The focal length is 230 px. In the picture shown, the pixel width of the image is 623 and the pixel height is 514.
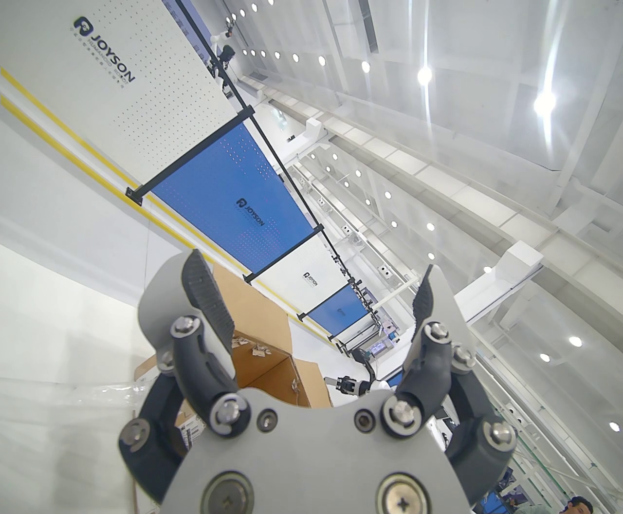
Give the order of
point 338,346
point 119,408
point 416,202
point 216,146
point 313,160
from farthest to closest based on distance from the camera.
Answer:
1. point 313,160
2. point 416,202
3. point 338,346
4. point 216,146
5. point 119,408

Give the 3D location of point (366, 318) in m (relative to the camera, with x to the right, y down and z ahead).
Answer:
(1.068, 1.323, 5.045)

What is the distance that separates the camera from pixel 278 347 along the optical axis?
56.4cm

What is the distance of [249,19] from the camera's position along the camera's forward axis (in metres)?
10.84

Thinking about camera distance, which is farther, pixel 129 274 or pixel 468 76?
pixel 468 76

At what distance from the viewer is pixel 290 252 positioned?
2.97m

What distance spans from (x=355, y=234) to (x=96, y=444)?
36.458 feet

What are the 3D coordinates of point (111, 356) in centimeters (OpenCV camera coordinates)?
(-34.9, 16.7, 37.3)

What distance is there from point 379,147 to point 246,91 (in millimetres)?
8239

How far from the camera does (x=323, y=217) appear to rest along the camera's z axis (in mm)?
11592

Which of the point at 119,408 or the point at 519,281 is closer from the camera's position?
the point at 119,408

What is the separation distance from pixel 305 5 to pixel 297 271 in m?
10.97

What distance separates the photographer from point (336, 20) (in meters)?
7.86

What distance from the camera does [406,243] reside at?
10.72 meters

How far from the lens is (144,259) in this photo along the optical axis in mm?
1501

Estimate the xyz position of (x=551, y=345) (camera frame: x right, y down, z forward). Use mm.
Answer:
(7638, 2910, 7034)

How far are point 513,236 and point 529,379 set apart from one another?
17.837ft

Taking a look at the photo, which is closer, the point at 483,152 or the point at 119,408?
the point at 119,408

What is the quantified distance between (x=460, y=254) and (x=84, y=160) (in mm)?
10082

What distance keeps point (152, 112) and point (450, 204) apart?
9.17 meters

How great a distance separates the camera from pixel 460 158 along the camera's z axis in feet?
25.79

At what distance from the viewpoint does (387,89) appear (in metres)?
8.69

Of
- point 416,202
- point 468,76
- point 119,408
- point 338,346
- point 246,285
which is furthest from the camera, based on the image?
point 416,202
